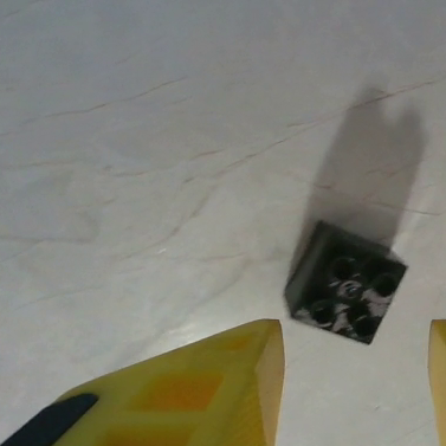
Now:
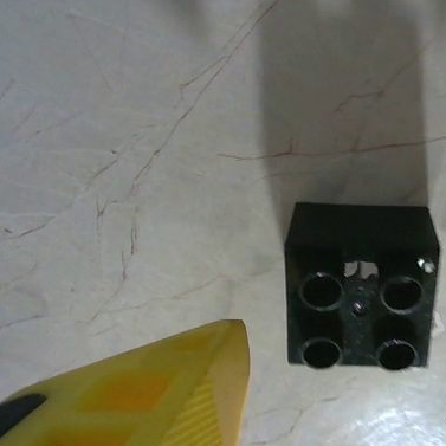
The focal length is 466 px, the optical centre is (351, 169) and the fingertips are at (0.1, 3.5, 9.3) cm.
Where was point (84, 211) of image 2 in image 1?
[176, 175]
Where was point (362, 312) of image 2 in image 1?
[353, 294]
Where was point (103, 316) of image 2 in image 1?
[138, 257]
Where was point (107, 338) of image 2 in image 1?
[128, 277]
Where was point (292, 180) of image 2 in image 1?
[322, 205]
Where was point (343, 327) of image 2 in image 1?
[338, 301]
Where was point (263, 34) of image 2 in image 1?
[347, 117]
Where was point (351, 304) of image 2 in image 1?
[349, 287]
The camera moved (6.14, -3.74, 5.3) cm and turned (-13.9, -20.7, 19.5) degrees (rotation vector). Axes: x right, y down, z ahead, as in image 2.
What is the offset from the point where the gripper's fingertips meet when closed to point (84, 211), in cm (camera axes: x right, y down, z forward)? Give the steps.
In image 1: (176, 175)
Lens distortion: small
With the camera's turn undone = (176, 175) rotated by (13.9, 20.7, -19.5) degrees = (341, 92)
Parallax in x = 341 − 84 = 257 px
Pixels from centre = 341 − 351 = -10 px
Depth = (focal length × move right − pixels from centre × move ahead) ÷ parallax = (466 × 6.14 − (-10) × 5.3) ÷ 257 = (2861.24 − (-53)) ÷ 257 = 2914.24 ÷ 257 = 11.3 cm
Right of the camera = (x − centre x) × depth ÷ focal length = (84 − 351) × 11.3 ÷ 466 = -6.5 cm
Down from the camera = (y − centre y) × depth ÷ focal length = (211 − 169) × 11.3 ÷ 466 = 1.0 cm
Offset = (right, down, depth) − fingertips = (-6.5, 1.0, 11.3) − (0.1, 3.5, 9.3) = (-6.6, -2.5, 2.0) cm
Between the fingers? no
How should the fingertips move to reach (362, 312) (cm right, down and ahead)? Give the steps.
In image 1: (353, 294)
Lens distortion: small
With the camera's turn undone = (353, 294) rotated by (13.9, 20.7, -19.5) degrees = (549, 146)
Parallax in x = 549 − 362 = 187 px
Pixels from centre = 549 − 351 = 198 px
Depth = (focal length × move right − pixels from centre × move ahead) ÷ parallax = (466 × 6.14 − 198 × 5.3) ÷ 187 = (2861.24 − 1049.4) ÷ 187 = 1811.84 ÷ 187 = 9.7 cm
Right of the camera = (x − centre x) × depth ÷ focal length = (362 − 351) × 9.7 ÷ 466 = 0.2 cm
Down from the camera = (y − centre y) × depth ÷ focal length = (312 − 169) × 9.7 ÷ 466 = 3.0 cm
Offset = (right, down, depth) − fingertips = (0.2, 3.0, 9.7) − (0.1, 3.5, 9.3) = (0.1, -0.5, 0.4) cm
Between the fingers? maybe
